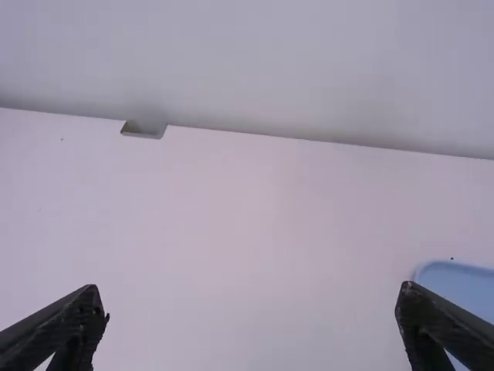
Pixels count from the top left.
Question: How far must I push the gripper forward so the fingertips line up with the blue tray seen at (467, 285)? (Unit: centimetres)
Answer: 16.4

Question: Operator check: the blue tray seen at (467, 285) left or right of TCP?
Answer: right

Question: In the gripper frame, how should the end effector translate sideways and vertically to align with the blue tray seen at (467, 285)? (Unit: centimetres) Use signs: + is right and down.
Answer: (22.4, 15.0)

